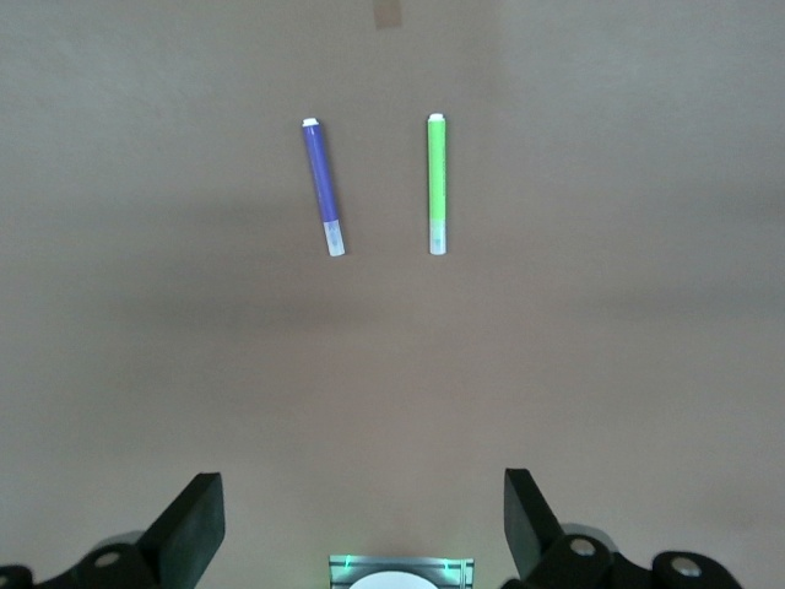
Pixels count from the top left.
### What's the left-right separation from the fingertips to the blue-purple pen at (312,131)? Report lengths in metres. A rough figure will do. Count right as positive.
-0.07

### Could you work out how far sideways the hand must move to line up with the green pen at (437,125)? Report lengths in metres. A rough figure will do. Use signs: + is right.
+0.05

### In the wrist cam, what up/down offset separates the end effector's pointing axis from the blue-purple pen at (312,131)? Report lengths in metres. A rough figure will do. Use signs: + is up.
+0.19

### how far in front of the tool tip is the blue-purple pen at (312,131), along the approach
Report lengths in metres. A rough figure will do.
0.30

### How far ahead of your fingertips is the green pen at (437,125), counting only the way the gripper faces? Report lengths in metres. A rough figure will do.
0.29

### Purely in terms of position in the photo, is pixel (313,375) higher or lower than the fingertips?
higher

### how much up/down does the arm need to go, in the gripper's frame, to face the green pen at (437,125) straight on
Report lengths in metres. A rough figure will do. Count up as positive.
+0.20

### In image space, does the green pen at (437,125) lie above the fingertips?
yes

